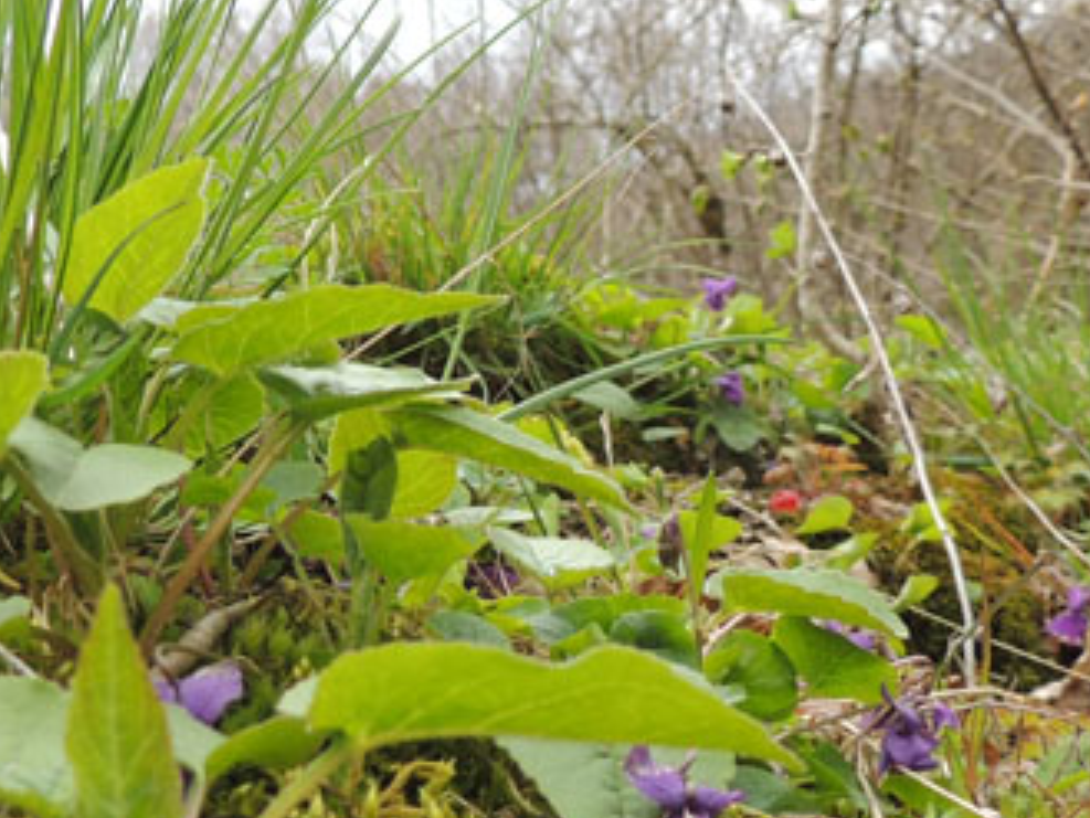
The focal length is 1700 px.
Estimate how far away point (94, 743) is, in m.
0.14
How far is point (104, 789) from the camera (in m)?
0.14
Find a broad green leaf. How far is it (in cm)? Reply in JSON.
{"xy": [525, 700], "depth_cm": 13.6}
